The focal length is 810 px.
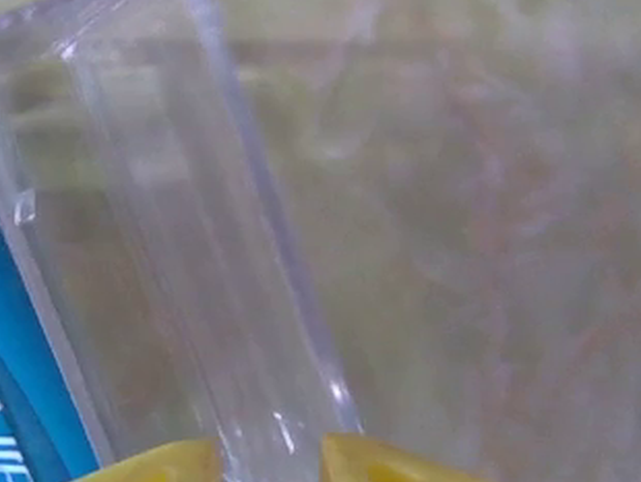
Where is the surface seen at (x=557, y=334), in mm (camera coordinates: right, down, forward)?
(56, 22, 199)

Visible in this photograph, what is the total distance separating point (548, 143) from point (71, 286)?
0.113 metres

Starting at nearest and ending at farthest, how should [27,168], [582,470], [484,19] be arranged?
[27,168]
[484,19]
[582,470]

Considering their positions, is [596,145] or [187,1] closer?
[187,1]

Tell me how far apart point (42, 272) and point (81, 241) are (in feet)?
0.034

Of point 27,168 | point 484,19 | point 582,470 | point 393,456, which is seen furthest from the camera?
point 582,470

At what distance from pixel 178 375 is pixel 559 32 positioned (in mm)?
117

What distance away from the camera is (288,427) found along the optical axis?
0.185 meters

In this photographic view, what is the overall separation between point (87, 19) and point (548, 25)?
0.105m

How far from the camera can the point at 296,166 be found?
0.176 meters

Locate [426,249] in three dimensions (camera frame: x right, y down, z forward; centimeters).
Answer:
(2.4, 0.2, 18.7)

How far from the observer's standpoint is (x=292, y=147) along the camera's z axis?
175 mm

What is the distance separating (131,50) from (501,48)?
8.4 centimetres

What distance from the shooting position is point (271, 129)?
0.569 ft

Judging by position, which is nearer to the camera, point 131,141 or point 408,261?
point 131,141

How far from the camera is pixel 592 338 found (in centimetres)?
20.2

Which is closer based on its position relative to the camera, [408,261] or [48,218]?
[48,218]

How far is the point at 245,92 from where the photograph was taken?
0.171 metres

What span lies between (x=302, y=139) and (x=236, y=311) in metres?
0.040

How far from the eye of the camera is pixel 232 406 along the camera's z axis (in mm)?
181

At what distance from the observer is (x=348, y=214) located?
18.1 centimetres

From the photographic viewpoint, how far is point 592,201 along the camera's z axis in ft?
0.645

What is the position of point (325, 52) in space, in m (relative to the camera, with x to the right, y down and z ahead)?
(0.001, -0.041, 0.174)
